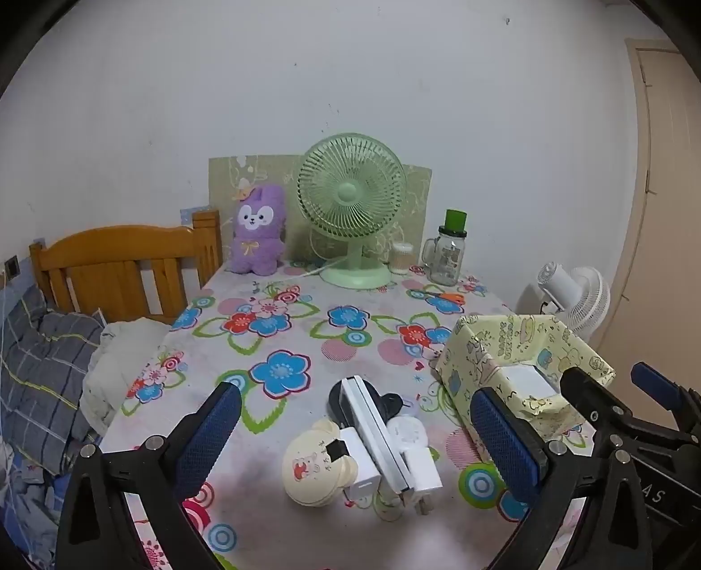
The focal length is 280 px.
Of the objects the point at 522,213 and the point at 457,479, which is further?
the point at 522,213

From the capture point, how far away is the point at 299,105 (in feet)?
1.913

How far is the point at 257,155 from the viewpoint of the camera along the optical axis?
624mm

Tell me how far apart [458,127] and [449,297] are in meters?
0.475

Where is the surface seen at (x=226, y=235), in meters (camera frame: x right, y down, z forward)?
(-0.340, -0.140, 0.695)

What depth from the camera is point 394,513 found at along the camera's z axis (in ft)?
0.588

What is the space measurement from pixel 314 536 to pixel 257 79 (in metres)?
0.856

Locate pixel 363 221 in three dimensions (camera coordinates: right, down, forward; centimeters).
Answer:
(2.4, -12.1, 51.5)

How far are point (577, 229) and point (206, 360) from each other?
1.213 metres

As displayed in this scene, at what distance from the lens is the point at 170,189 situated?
618 millimetres

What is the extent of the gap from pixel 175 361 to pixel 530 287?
1068 millimetres

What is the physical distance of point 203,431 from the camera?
0.068 metres

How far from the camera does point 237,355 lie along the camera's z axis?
36.5 cm

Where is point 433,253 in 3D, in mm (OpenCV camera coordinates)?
(206, -80, 661)

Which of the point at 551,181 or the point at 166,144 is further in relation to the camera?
the point at 551,181

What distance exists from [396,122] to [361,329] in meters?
0.535

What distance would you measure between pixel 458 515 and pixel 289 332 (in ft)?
1.162

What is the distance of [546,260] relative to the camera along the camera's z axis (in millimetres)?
827

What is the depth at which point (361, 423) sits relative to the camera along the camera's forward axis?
0.713 feet

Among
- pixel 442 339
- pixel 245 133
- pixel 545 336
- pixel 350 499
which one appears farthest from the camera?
pixel 245 133

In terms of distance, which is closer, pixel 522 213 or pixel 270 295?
pixel 270 295

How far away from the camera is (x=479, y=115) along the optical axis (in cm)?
62.0

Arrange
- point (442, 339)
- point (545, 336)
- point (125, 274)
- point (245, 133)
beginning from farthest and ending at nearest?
point (125, 274) > point (245, 133) > point (442, 339) > point (545, 336)
